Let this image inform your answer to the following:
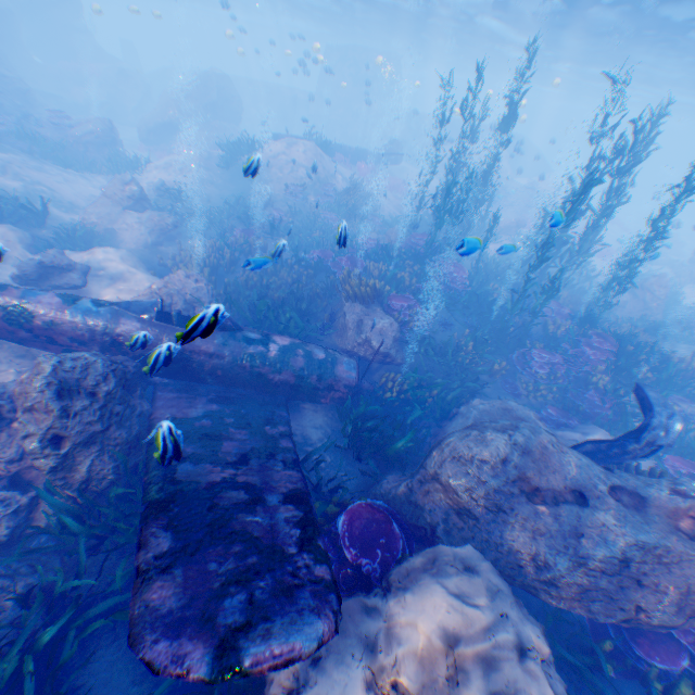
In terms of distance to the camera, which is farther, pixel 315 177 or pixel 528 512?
pixel 315 177

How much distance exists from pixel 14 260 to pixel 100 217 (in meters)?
3.38

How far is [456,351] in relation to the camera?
445 inches

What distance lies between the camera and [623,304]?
17.6 m

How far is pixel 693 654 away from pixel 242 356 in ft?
31.6

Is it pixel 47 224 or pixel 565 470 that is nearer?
pixel 565 470

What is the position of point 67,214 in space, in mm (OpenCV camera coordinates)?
(-11121, -5291, 13820)

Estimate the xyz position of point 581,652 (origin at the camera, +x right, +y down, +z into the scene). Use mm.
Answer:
(3885, 5057, 5770)

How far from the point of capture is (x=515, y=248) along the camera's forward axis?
796 centimetres

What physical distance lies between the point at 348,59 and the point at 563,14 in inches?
1029

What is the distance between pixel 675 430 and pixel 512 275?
1061cm

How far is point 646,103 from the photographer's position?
4416 cm

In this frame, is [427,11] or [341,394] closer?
[341,394]

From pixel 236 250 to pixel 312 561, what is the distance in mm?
12393

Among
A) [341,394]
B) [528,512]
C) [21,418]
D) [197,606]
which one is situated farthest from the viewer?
[341,394]

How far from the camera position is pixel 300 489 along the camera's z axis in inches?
197

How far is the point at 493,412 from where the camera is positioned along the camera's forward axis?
895cm

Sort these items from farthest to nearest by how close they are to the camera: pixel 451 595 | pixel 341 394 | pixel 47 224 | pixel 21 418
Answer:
pixel 47 224 → pixel 341 394 → pixel 21 418 → pixel 451 595

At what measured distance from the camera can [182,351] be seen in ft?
24.6

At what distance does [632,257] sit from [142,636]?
595 inches

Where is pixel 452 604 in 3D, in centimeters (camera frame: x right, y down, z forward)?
(121, 297, 402)

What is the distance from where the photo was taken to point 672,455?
29.2 ft

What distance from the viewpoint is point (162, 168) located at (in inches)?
744
